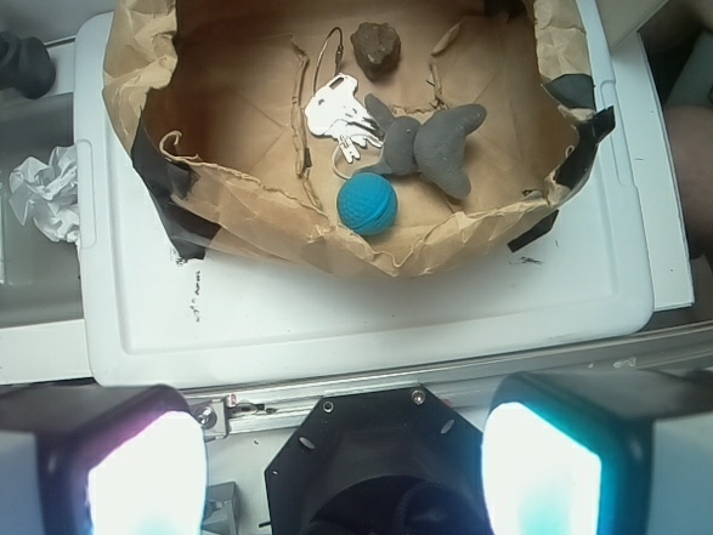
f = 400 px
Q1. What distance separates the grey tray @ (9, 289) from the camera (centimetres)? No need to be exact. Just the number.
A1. 30

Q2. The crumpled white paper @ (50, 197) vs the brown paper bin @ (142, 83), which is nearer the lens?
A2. brown paper bin

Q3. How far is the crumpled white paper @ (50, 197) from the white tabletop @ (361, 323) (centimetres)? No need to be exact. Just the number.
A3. 28

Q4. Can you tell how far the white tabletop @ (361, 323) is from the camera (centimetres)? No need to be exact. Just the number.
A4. 28

